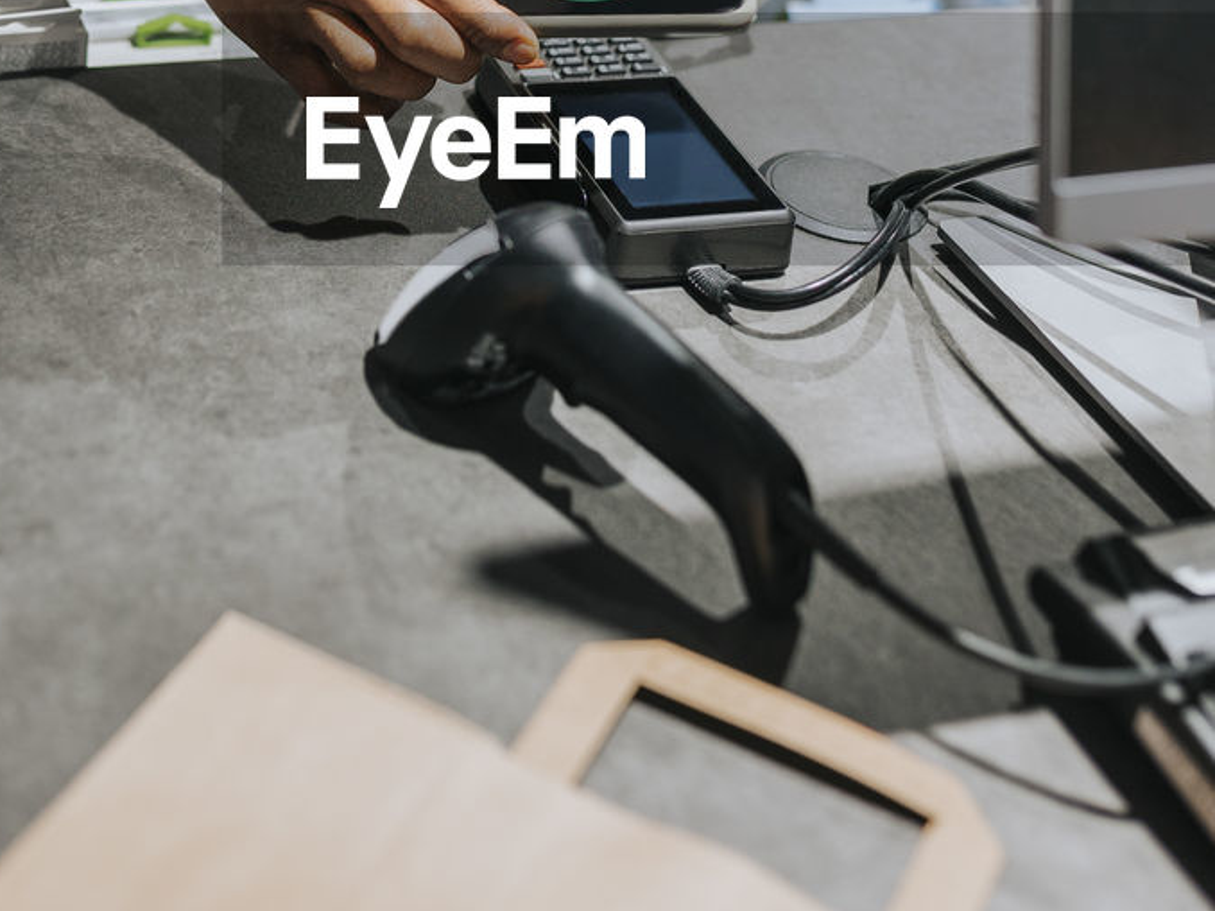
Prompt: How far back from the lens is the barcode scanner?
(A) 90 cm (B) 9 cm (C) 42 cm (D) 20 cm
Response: (A) 90 cm

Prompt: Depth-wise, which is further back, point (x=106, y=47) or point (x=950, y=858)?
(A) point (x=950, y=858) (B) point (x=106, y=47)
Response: (B) point (x=106, y=47)

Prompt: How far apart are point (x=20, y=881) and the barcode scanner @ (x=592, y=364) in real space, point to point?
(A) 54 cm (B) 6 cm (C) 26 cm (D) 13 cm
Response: (C) 26 cm

